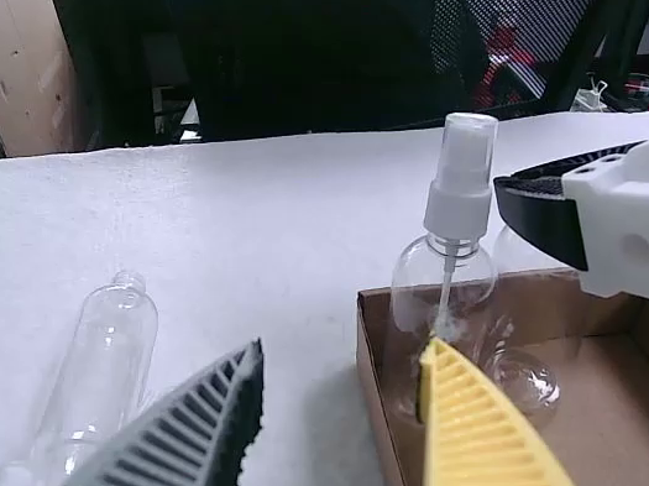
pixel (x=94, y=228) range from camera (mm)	393
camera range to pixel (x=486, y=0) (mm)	558
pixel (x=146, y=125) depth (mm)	1799
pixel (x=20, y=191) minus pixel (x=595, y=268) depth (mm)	252
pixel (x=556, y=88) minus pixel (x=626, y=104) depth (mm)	-1277
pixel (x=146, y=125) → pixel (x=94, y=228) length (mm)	1512
